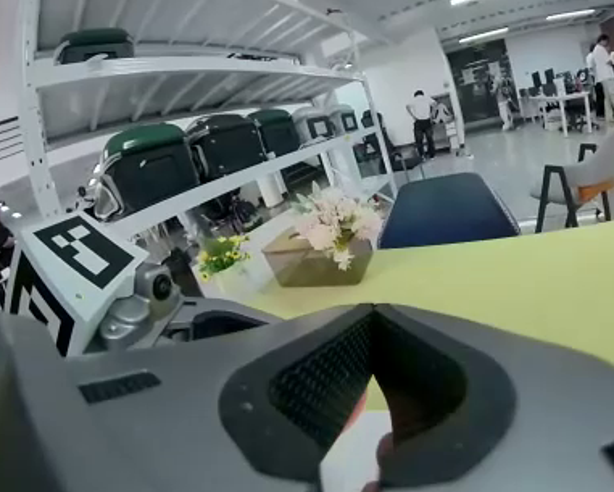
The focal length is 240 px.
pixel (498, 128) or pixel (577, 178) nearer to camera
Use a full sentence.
Depth-wise, of pixel (498, 128) and pixel (577, 178), the nearer is pixel (577, 178).
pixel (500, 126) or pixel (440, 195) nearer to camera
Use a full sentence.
Depth-wise, of pixel (500, 126) and pixel (440, 195), the nearer is pixel (440, 195).
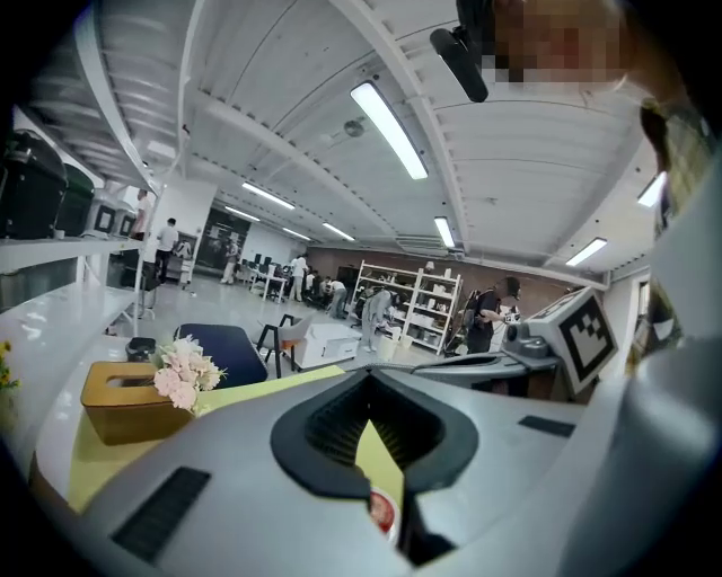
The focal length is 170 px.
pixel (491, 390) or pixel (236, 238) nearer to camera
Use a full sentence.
Depth-wise, of pixel (491, 390) and pixel (236, 238), the nearer is pixel (491, 390).
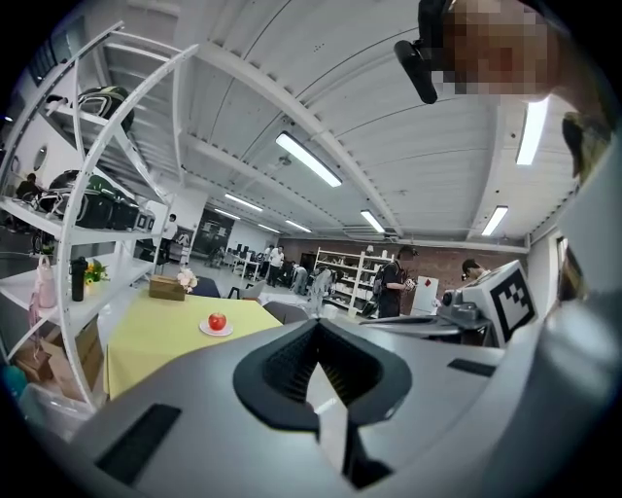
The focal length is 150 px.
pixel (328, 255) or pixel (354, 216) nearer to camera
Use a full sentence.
Depth-wise, of pixel (328, 255) and pixel (354, 216), the nearer is pixel (354, 216).
